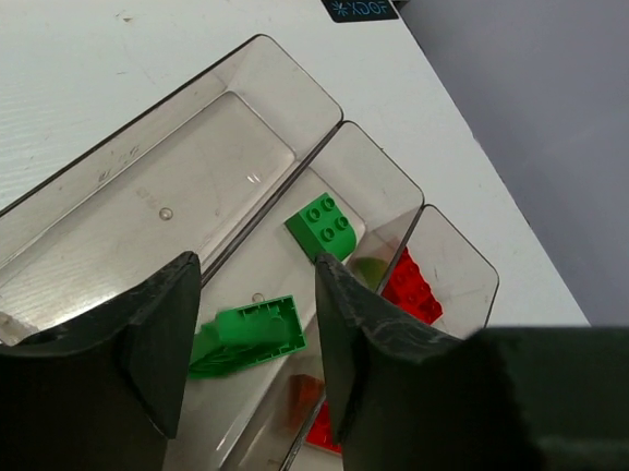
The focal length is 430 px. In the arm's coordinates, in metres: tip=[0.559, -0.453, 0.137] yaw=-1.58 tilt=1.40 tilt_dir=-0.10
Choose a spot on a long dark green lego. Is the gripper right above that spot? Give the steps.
Long dark green lego: at (244, 337)
Spot straight below the gripper: (167, 327)
Offset right in the image ~ 0.036 m
Offset up in the image ~ -0.006 m
Image right, in the arm's axes = (cos(yaw), sin(yaw)) = (cos(-1.58), sin(-1.58)) = (-0.009, -1.000)
Image up, in the arm's axes = (-sin(yaw), cos(yaw)) = (1.000, -0.009)
Move = offset right * image right + offset up * image up = 0.036 * (-0.009, -1.000) + (-0.006) * (1.000, -0.009) = (-0.006, -0.036) m
New position = tip + move = (0.559, -0.453) + (-0.006, -0.036) = (0.553, -0.489) m
Length of the move = sqrt((-0.006)**2 + (-0.036)**2) = 0.036 m
Lined up (within 0.02 m)? 0.036 >= 0.02, so no
